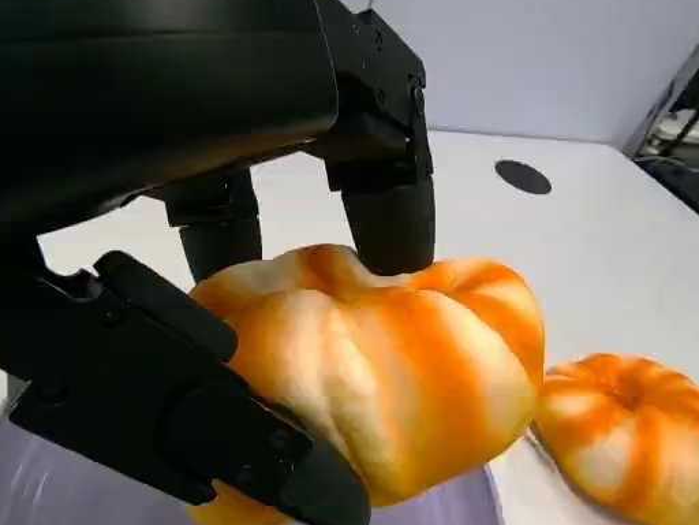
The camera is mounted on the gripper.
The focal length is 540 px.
The distance from the camera to the point at (647,248) is 450 millimeters.
From the lens, the point at (518,453) is about 266 millimeters away.
In the real scene, the point at (440,30) and the point at (647,248) are separated by 252 millimeters, point to point.
Looking at the point at (636,118) and the point at (43,461), the one further back is the point at (636,118).
The point at (440,30) has a depth from the camera of 450 millimeters.
For the point at (615,216) versus the point at (634,428), closer to the camera is the point at (634,428).
